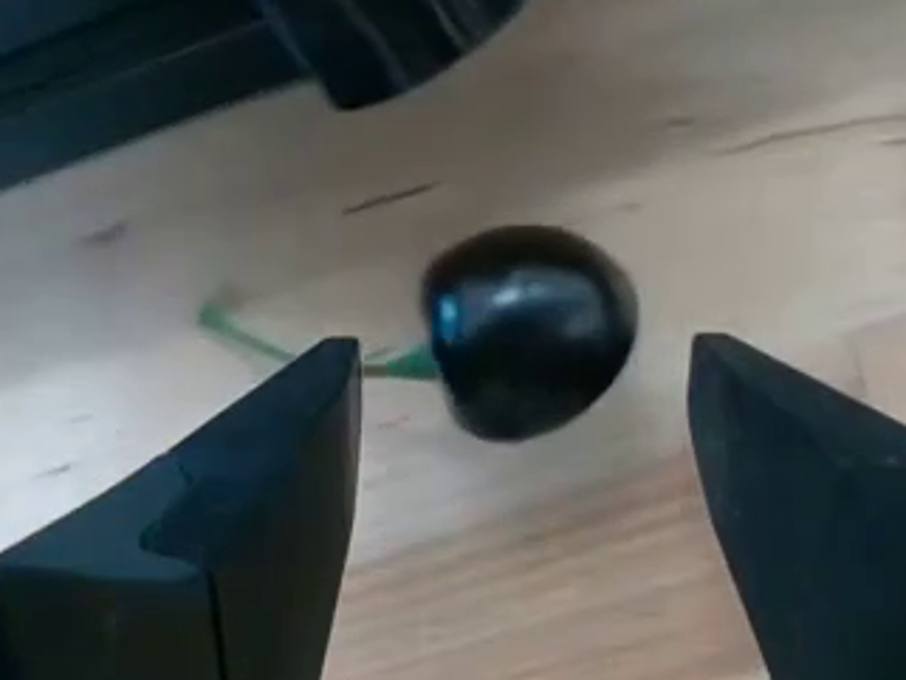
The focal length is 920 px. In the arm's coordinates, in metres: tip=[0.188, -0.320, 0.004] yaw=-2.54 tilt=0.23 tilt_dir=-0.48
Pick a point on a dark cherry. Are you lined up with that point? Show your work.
Dark cherry: at (529, 300)
Spot straight below the gripper: (539, 374)
Offset right in the image: about -0.001 m
Offset up in the image: about 0.011 m
Image right, in the arm's axes = (cos(yaw), sin(yaw)) = (cos(-2.54), sin(-2.54)) = (-0.824, -0.566)
Image up, in the arm's axes = (-sin(yaw), cos(yaw)) = (0.566, -0.824)
Move = offset right * image right + offset up * image up = -0.001 * (-0.824, -0.566) + 0.011 * (0.566, -0.824) = (0.007, -0.008) m
Target = tip + move = (0.188, -0.320) + (0.007, -0.008) = (0.195, -0.328) m
Length of the move = sqrt(0.007^2 + (-0.008)^2) = 0.011 m
Lined up (within 0.02 m)? 0.011 < 0.02, so yes
